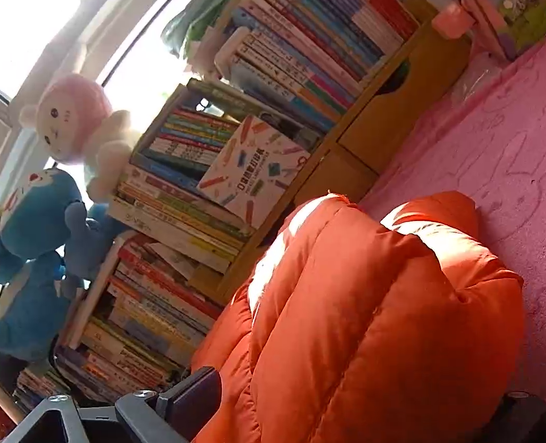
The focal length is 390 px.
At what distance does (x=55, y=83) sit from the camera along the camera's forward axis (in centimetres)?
54.6

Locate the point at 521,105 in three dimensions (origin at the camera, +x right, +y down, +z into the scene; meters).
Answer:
(0.192, -0.101, 0.260)

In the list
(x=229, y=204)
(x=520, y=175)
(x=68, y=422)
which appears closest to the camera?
(x=68, y=422)

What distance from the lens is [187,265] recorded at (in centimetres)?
54.4

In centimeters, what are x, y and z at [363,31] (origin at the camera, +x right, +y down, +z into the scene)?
(11.5, -27.1, 49.5)

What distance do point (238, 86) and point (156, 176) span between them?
16.9 centimetres

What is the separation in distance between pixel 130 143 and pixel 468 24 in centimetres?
46.4

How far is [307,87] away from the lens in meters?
0.483

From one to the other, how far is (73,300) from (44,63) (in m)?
0.444

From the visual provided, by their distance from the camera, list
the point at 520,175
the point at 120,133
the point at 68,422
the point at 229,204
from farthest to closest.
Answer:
1. the point at 120,133
2. the point at 229,204
3. the point at 520,175
4. the point at 68,422

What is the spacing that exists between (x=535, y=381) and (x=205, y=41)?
1.720 ft

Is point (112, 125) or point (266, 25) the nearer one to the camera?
point (266, 25)

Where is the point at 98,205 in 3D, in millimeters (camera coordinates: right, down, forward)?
(-271, -32, 571)

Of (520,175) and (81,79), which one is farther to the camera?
(81,79)

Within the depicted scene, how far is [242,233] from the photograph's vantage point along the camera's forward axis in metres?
0.547

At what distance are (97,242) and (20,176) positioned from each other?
287 millimetres

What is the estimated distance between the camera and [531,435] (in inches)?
2.34

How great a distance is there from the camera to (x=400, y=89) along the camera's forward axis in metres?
0.455

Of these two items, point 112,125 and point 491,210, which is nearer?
point 491,210

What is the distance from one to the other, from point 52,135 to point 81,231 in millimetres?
180

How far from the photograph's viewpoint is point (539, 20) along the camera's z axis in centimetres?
28.5

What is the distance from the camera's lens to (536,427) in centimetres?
6.2

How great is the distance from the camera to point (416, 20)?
1.569 feet
